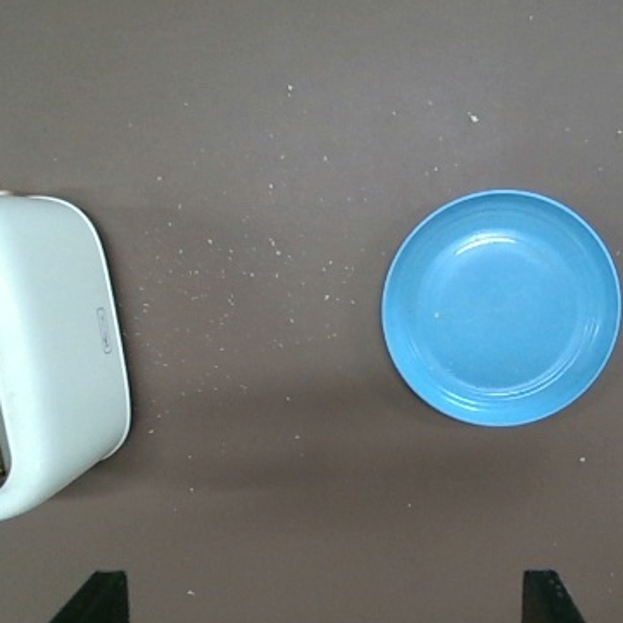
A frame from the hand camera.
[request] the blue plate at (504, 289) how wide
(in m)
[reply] 0.197 meters
